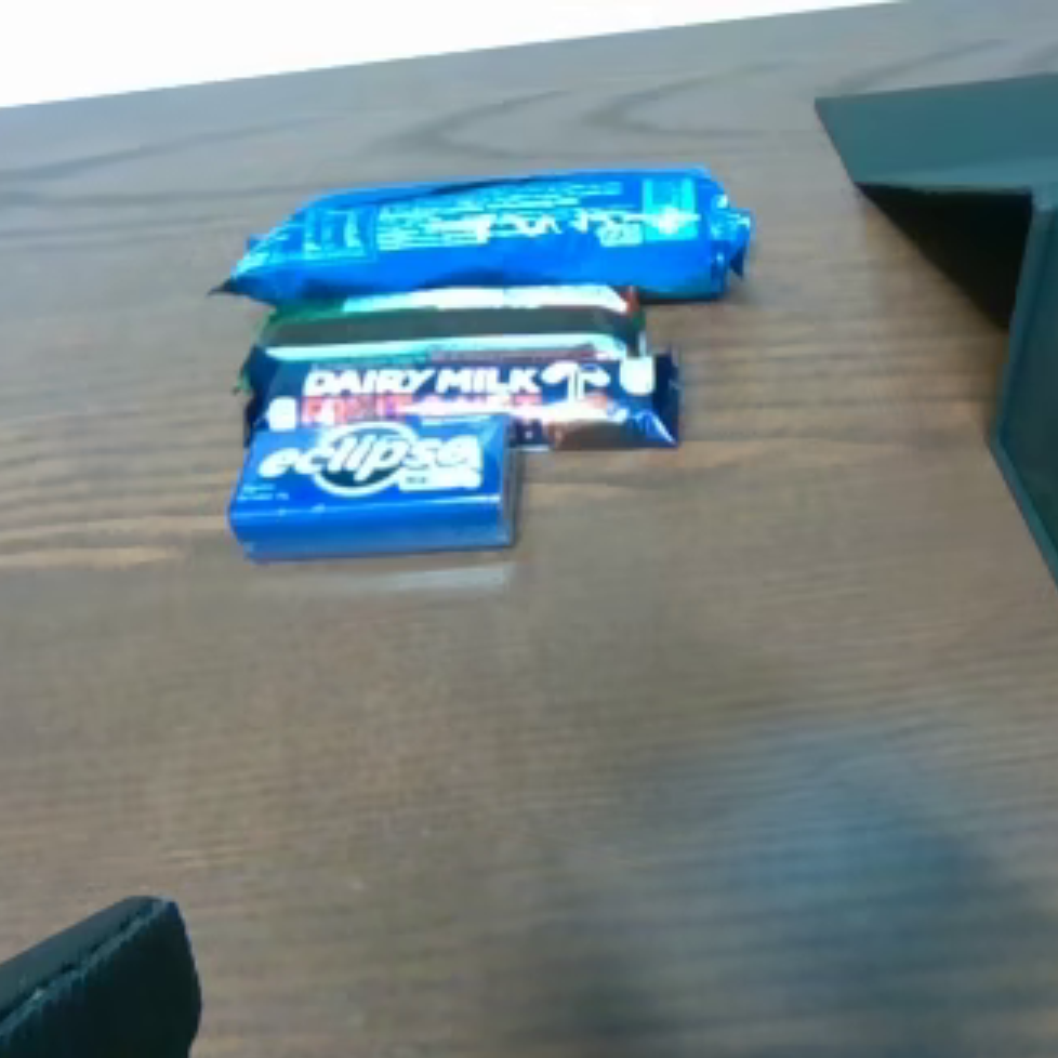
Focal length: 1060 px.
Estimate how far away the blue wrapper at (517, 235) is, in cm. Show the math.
Physical size ~ 16.8 cm
Opposite edges: (260, 239), (747, 232)
Size in the image = sqrt((747 - 260)**2 + (239 - 232)**2) = 487 px
Distance = focal length * physical size / size in the image = 1060 * 16.8 / 487 = 36.6 cm
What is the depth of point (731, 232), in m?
0.352
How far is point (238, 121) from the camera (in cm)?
51.0
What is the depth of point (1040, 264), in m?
0.276
